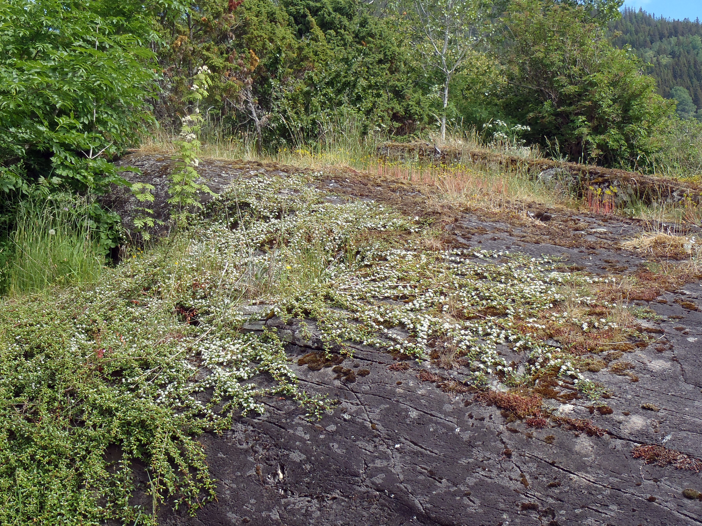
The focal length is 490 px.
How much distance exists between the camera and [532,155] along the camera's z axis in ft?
31.2

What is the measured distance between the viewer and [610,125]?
34.1 feet

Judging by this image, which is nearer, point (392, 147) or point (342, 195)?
point (342, 195)

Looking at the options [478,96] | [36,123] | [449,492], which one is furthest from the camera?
[478,96]

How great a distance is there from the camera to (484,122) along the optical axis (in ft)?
40.6

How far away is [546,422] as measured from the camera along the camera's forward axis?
2553mm

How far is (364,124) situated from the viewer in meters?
9.99

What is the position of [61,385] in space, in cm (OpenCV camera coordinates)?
(-168, 71, 286)

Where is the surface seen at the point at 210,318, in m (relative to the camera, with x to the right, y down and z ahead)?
(-1.04, 0.41, 3.63)

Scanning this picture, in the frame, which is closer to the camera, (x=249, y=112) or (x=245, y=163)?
(x=245, y=163)

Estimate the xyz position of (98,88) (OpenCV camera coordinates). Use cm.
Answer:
(-271, -187, 528)

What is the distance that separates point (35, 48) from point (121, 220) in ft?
6.51

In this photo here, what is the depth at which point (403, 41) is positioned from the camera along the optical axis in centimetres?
1603

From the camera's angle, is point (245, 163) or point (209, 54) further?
point (209, 54)

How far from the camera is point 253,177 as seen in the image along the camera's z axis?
6.26 m

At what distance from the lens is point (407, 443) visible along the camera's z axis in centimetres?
253

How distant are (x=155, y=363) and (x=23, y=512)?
987 millimetres

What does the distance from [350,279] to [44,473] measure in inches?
95.9

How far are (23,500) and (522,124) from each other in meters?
12.2

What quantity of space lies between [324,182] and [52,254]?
328 centimetres

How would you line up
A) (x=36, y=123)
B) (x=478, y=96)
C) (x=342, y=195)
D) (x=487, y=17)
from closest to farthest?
(x=36, y=123)
(x=342, y=195)
(x=478, y=96)
(x=487, y=17)

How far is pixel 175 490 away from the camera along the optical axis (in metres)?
2.38

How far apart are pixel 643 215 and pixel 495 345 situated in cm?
467
